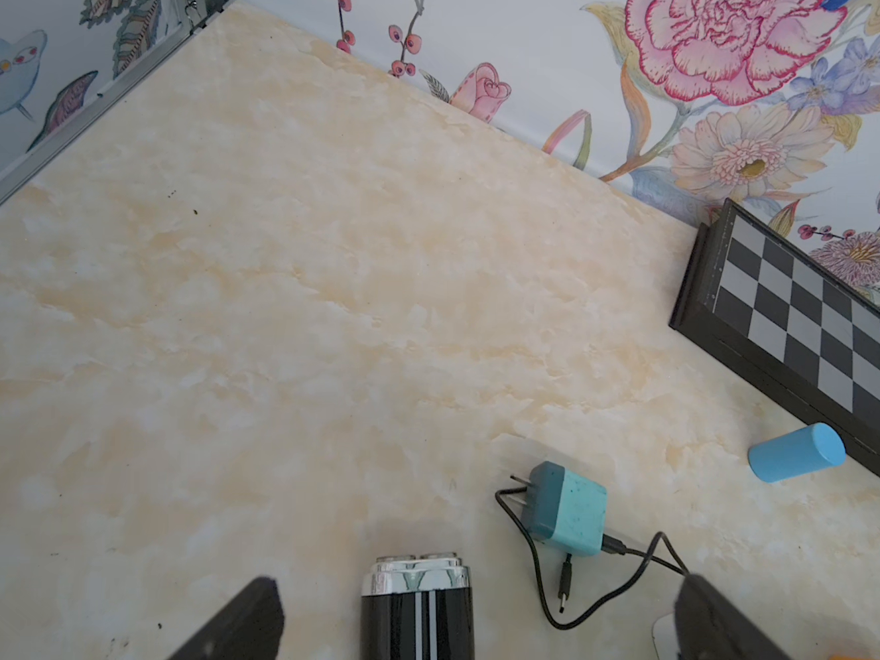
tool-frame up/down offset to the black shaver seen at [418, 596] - down 0.108 m
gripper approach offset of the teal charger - 0.131 m
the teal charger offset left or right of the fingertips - right 0.049 m
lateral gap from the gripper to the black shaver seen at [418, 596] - left 0.030 m
